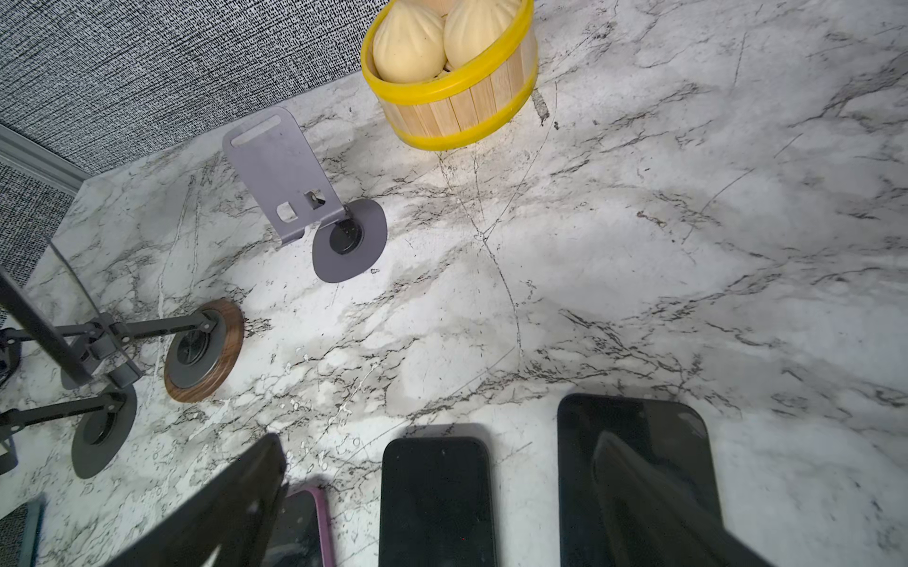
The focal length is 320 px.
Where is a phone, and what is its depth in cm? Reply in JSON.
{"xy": [436, 524], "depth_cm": 18.8}
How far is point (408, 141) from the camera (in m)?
0.327
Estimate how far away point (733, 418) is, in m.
0.167
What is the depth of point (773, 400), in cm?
16.5
